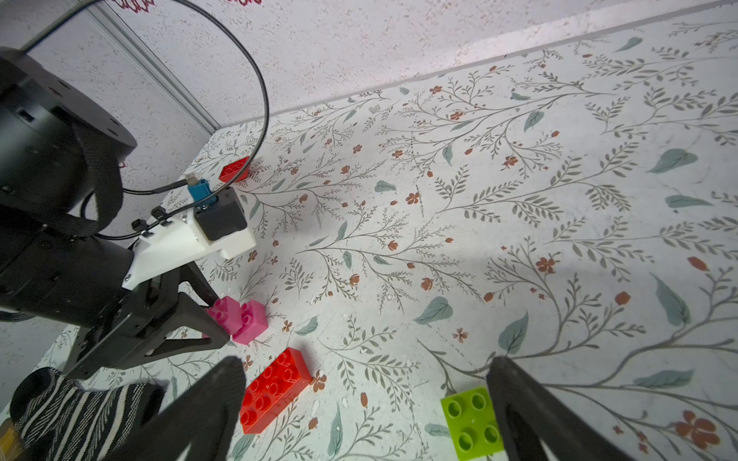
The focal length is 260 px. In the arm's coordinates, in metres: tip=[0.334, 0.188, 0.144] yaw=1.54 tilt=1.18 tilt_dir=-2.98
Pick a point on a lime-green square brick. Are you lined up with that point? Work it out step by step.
Lime-green square brick: at (467, 407)
Spot straight below the gripper: (442, 409)
Offset right in the picture ≈ 0.020 m
Offset up in the picture ≈ -0.001 m
Picture right, in the arm's axes = (cos(yaw), sin(yaw)) = (cos(1.54), sin(1.54)) = (0.031, 1.000)
Picture up, in the arm's axes = (-sin(yaw), cos(yaw)) = (-1.000, 0.031)
Move = offset right × picture right + offset up × picture up = 0.020 × (0.031, 1.000) + (-0.001) × (-1.000, 0.031) = (0.002, 0.020) m
Target = tip + move = (0.334, 0.188) + (0.002, 0.020) = (0.336, 0.208) m
Length of the move = √(0.002² + 0.020²) = 0.02010 m
Lined up (within 0.02 m)? 0.02010 ≥ 0.02, so no
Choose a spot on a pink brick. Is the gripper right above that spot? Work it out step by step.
Pink brick: at (252, 309)
Spot straight below the gripper: (442, 409)
Offset right in the picture ≈ -0.188 m
Offset up in the picture ≈ 0.088 m
Picture right, in the arm's axes = (cos(yaw), sin(yaw)) = (cos(1.54), sin(1.54)) = (0.031, 1.000)
Picture up, in the arm's axes = (-sin(yaw), cos(yaw)) = (-1.000, 0.031)
Move = offset right × picture right + offset up × picture up = -0.188 × (0.031, 1.000) + 0.088 × (-1.000, 0.031) = (-0.094, -0.185) m
Target = tip + move = (0.334, 0.188) + (-0.094, -0.185) = (0.240, 0.003) m
Length of the move = √((-0.094)² + (-0.185)²) = 0.208 m
Lined up (within 0.02 m)? 0.208 ≥ 0.02, so no
